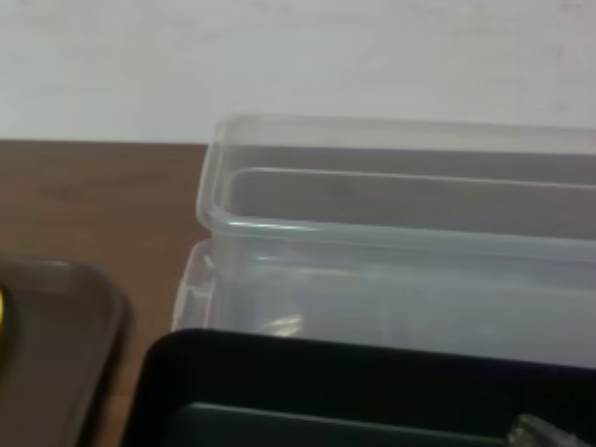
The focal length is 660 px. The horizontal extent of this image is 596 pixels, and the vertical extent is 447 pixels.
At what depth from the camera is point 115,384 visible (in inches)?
13.09

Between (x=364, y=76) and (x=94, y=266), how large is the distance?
29.9 cm

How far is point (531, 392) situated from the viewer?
325 millimetres

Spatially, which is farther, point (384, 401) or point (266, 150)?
point (266, 150)

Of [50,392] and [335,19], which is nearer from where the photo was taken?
[50,392]

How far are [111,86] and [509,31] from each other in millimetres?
336

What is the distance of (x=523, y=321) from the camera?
36.4cm

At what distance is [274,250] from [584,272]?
0.147 metres

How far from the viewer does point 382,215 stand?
1.351 feet

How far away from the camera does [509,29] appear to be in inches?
23.28

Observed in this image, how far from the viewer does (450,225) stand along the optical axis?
41.4 centimetres

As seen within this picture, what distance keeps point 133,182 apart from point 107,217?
2.42 inches

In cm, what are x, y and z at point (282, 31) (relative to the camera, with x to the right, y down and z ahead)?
(-1.5, -16.1, 56.9)

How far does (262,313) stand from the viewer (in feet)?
1.147

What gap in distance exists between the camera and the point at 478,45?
1.953 ft

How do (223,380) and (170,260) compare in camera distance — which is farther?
(170,260)

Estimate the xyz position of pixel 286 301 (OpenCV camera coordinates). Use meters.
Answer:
(-0.007, 0.040, 0.348)

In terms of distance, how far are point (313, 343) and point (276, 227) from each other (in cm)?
6.1

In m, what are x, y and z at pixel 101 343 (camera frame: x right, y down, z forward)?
(-0.108, 0.066, 0.349)

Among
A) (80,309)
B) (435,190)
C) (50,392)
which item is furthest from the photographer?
(435,190)

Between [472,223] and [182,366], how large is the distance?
0.641 feet

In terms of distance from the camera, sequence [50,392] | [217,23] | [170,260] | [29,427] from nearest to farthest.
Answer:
1. [29,427]
2. [50,392]
3. [170,260]
4. [217,23]

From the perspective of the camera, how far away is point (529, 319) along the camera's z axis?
1.196 ft
